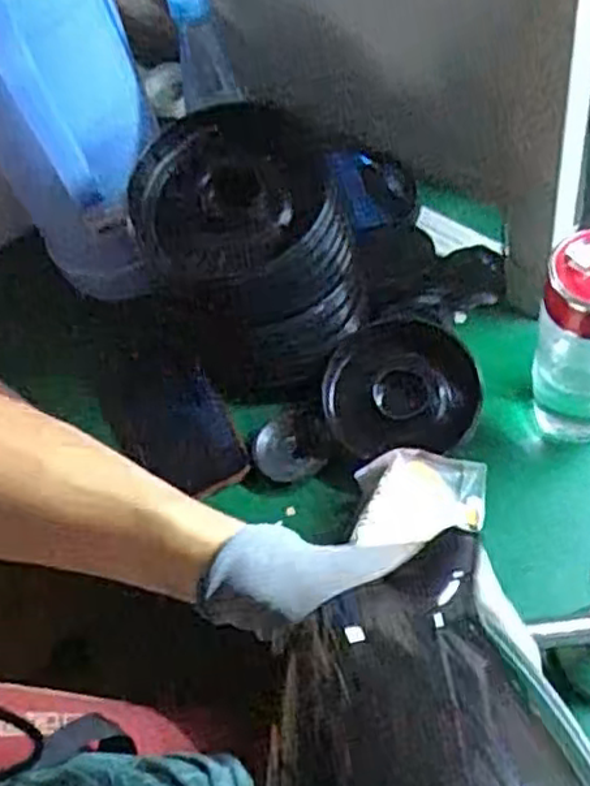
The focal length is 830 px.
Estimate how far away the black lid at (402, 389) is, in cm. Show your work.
Opposite edges: (320, 388), (482, 388)
True span ≈ 12.4 cm
Span in pixels = 482 - 320 = 162 px
Depth = focal length · true span / span in pixels = 830 · 12.4 / 162 = 63.5 cm
